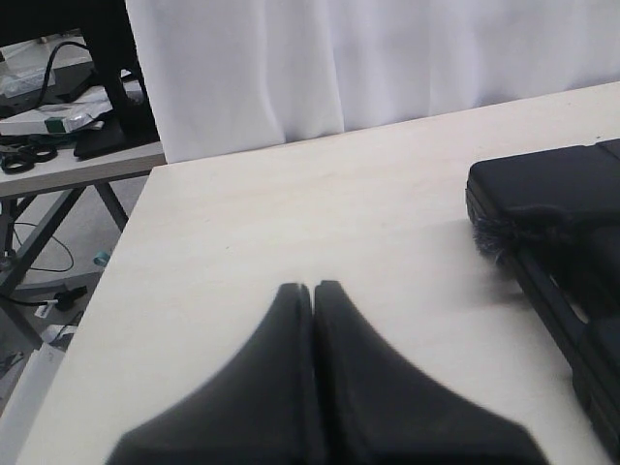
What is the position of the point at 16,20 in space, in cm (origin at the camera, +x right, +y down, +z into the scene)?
(-46.0, -30.0, 76.1)

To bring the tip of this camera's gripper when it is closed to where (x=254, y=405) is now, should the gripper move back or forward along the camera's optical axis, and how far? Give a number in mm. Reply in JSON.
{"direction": "back", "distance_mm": 56}

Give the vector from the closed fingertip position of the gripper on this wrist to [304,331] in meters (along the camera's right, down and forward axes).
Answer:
(-0.002, -0.009, -0.028)

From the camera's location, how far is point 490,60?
659 mm

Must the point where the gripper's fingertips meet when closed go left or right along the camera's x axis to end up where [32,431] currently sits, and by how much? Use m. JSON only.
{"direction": "left", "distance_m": 0.197}

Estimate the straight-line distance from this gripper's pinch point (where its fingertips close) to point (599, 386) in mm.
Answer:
217

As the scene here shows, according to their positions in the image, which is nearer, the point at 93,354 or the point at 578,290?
the point at 578,290

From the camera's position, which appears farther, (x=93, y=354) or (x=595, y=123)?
(x=595, y=123)

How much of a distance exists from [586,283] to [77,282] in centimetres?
102.4

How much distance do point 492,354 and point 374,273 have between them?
0.397ft

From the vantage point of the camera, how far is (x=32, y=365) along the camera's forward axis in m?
0.873

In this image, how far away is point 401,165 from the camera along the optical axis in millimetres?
575

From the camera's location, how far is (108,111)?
85.9 centimetres

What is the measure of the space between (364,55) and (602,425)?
19.72 inches

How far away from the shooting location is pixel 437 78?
66.0 cm

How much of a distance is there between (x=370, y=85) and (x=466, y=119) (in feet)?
0.454

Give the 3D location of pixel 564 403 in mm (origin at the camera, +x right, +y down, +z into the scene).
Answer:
(155, 117, 292)

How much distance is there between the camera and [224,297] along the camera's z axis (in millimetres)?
428

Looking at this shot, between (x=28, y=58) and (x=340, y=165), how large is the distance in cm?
100.8

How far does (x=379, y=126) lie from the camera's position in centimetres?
68.6

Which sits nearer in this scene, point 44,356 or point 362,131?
point 362,131

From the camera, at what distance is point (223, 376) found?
0.243 feet

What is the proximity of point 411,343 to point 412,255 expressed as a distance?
0.103m

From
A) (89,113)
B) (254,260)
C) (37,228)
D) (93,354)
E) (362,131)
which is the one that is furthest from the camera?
(37,228)

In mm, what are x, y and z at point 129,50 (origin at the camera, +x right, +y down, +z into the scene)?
(-280, -251, 753)

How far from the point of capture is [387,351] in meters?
0.081

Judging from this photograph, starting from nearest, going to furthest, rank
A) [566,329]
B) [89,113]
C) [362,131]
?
[566,329] → [362,131] → [89,113]
